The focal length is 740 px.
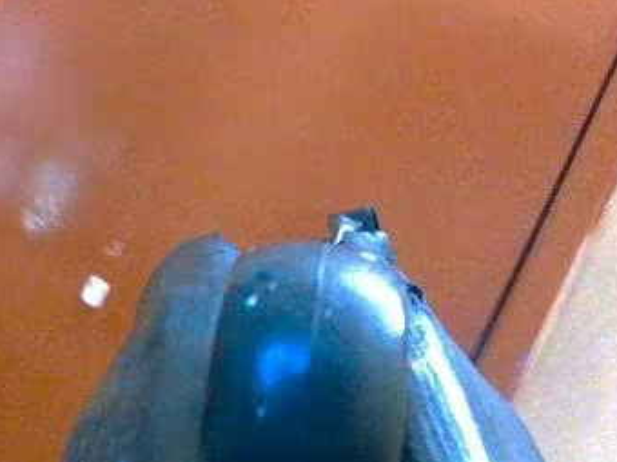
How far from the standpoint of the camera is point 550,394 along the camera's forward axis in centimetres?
62.7

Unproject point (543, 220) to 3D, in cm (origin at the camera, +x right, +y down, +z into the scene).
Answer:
(19.9, -1.0, 66.4)

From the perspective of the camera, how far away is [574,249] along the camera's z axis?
2.128 ft

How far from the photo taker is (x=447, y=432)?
0.064 meters

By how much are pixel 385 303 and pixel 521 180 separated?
2.086 ft

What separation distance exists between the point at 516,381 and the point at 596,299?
0.305 feet

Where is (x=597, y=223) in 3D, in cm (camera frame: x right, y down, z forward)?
(24.0, -0.7, 65.5)

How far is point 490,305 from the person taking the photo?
65.4 cm

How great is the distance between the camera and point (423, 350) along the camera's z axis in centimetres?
6.8

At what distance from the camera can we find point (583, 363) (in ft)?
2.056

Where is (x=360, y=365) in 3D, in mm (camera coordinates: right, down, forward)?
(4, 11, 60)

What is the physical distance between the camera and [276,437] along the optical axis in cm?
5.8

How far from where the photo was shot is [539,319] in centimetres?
64.1

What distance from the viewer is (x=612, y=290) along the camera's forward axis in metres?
0.637
